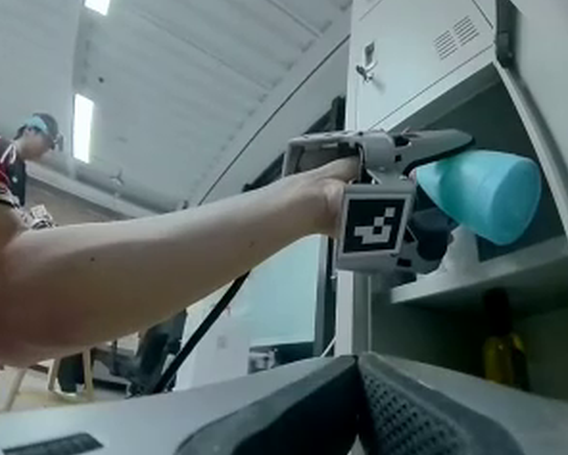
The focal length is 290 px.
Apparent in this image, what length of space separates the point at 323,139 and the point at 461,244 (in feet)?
0.76

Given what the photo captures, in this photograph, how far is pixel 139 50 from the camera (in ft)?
7.81

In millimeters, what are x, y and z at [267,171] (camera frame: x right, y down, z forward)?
(-196, -630, 3323)

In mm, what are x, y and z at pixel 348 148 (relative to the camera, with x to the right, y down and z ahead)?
(55, -70, 247)

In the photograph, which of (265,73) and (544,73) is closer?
(544,73)

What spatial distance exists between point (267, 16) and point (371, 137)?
2373 millimetres

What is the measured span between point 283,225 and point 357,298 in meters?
0.18

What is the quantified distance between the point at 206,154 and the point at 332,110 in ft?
6.23

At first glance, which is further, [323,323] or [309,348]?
[309,348]

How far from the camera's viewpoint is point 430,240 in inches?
9.02

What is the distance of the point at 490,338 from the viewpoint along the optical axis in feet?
1.03

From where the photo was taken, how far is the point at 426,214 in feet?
0.82

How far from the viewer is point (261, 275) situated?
2.52m

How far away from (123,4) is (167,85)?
0.86 m

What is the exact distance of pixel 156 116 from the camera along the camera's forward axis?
309.3 centimetres

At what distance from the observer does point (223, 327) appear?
1454mm

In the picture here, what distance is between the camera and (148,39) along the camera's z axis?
7.446 feet

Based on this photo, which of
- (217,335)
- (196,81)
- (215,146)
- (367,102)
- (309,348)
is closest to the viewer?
(367,102)

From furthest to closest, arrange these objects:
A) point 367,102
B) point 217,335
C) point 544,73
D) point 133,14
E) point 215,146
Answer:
point 215,146 → point 133,14 → point 217,335 → point 367,102 → point 544,73

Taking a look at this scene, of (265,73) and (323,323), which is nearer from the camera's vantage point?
(323,323)

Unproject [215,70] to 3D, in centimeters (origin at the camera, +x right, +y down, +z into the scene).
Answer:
(-67.2, -141.3, 250.2)

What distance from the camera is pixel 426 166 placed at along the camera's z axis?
0.27 metres

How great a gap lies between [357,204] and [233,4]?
2.49 metres
